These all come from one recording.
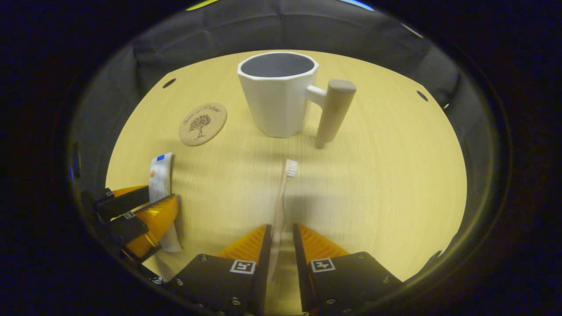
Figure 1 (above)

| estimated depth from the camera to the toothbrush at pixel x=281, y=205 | 159 mm |
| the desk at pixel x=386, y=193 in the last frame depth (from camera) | 154 mm |
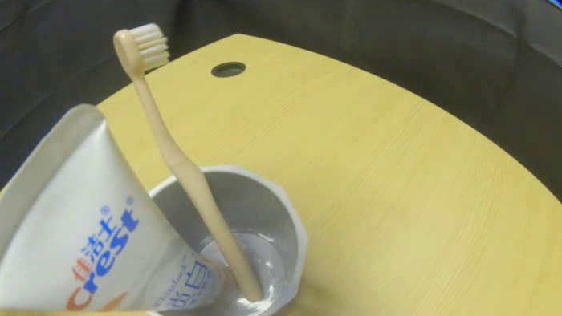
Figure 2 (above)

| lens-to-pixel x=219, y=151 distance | 327 mm |
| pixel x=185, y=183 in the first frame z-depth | 175 mm |
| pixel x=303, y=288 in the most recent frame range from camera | 210 mm |
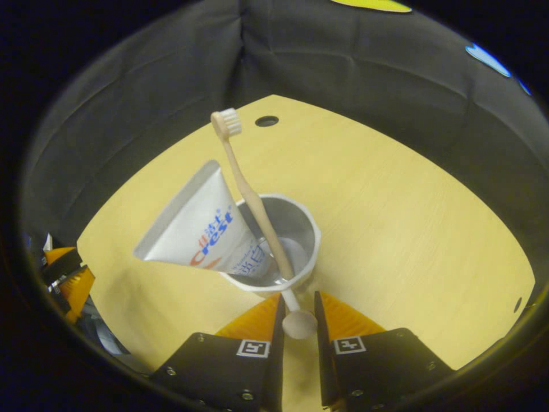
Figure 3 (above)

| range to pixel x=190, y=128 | 887 mm |
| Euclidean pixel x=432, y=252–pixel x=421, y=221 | 75 mm |
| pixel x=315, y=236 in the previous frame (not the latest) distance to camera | 248 mm |
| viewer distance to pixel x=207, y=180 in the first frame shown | 176 mm |
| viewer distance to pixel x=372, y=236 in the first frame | 135 mm |
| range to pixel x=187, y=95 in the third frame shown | 696 mm |
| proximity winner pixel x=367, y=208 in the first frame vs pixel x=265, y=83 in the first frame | pixel x=265, y=83 in the first frame |
